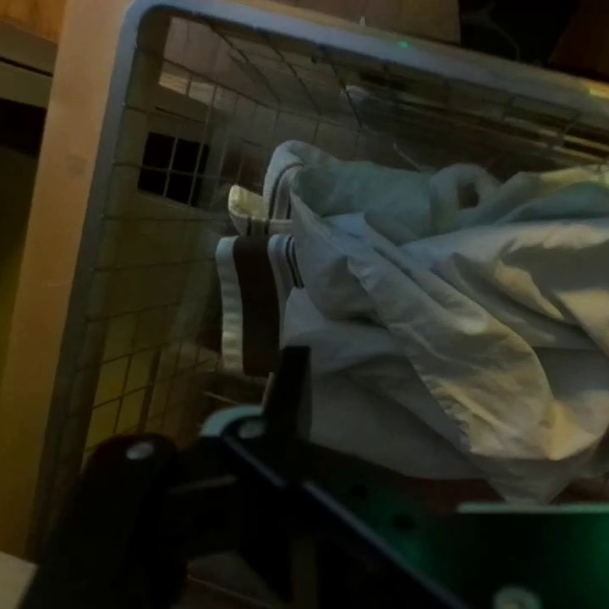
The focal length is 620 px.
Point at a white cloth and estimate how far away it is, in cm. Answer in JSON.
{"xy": [482, 311], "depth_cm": 37.5}
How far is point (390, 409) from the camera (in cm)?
49.0
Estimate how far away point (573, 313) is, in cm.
37.3
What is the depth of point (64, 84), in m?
0.347
